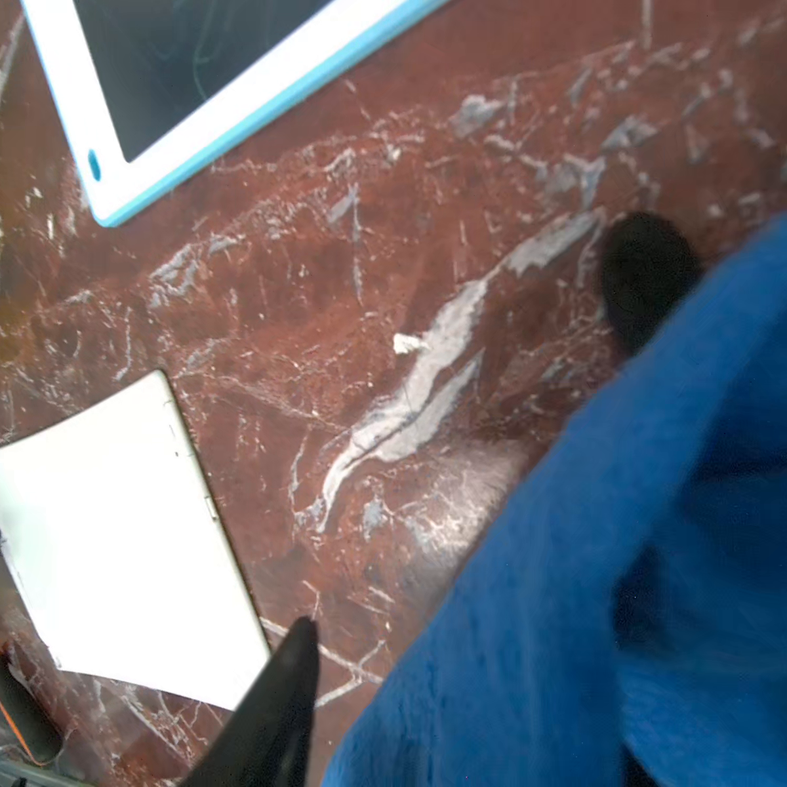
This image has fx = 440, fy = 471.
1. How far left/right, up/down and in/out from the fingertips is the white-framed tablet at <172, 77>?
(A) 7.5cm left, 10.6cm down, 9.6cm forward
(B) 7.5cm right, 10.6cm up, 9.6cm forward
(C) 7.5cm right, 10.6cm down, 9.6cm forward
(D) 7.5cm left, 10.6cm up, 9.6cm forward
(D)
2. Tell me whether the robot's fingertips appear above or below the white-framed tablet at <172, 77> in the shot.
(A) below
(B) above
(A)
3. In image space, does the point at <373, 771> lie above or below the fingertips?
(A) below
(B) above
(A)
